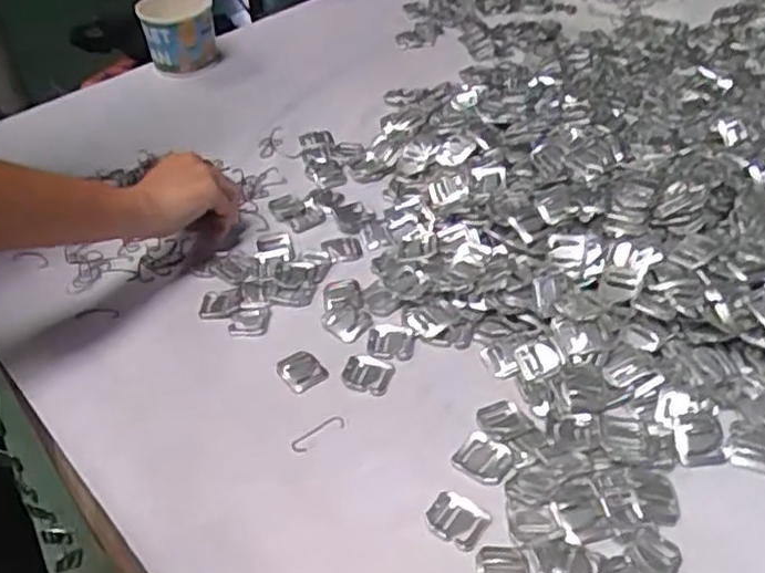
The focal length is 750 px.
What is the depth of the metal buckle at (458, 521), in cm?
46.7
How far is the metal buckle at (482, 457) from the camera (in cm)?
49.7
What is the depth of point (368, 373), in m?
0.558
